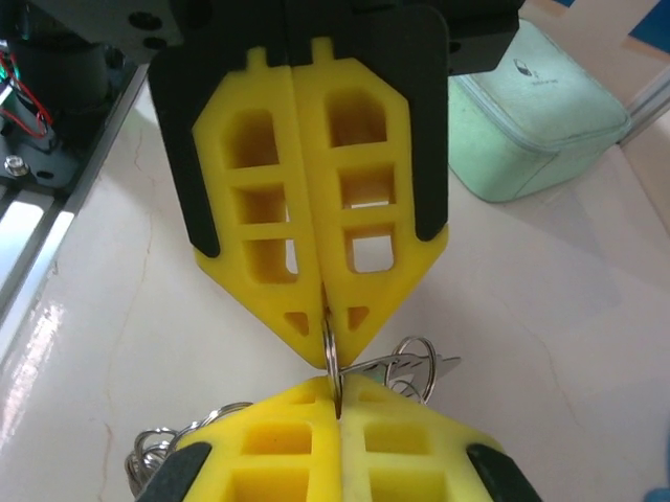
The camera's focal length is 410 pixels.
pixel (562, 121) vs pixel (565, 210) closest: pixel (562, 121)
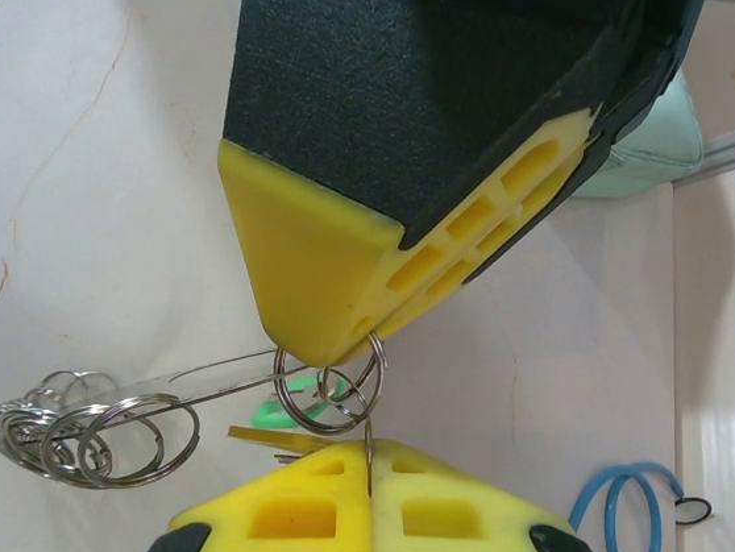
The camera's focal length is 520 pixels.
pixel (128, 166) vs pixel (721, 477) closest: pixel (128, 166)
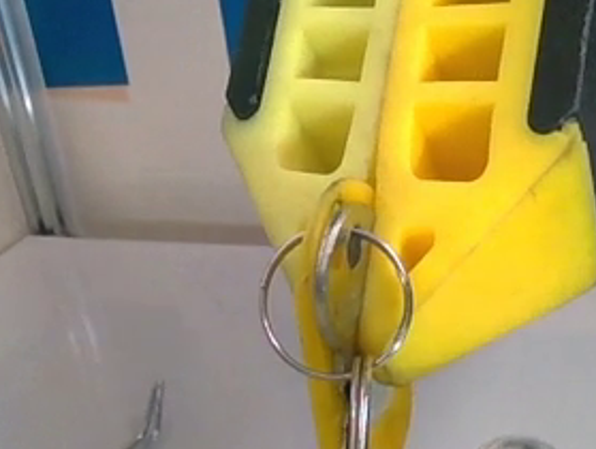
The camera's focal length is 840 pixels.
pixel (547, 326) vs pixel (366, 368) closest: pixel (366, 368)
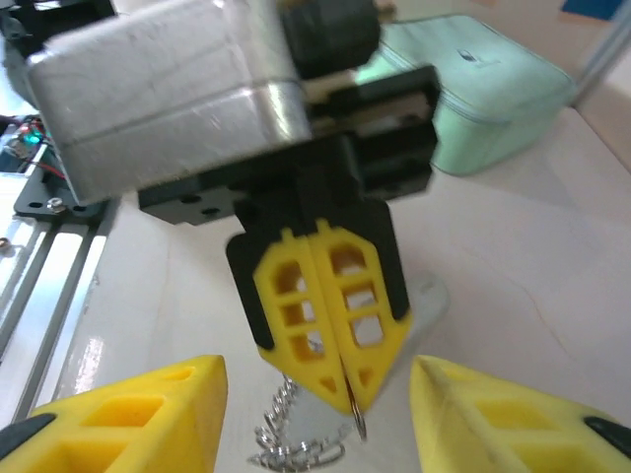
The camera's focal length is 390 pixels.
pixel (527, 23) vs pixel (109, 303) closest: pixel (109, 303)
